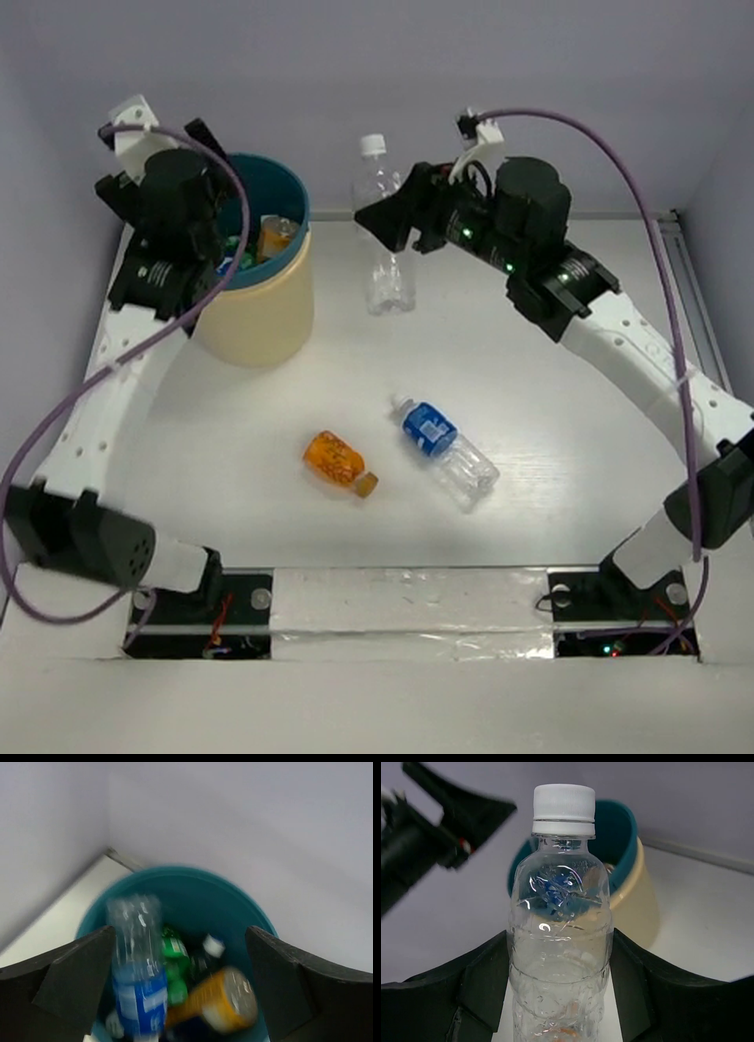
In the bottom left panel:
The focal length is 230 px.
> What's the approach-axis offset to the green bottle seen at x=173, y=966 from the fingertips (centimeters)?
6.5 centimeters
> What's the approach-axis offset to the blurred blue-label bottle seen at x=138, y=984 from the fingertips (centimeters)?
1.2 centimeters
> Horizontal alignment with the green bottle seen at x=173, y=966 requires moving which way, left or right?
Left
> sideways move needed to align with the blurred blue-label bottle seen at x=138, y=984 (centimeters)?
Left: 5.0 centimeters
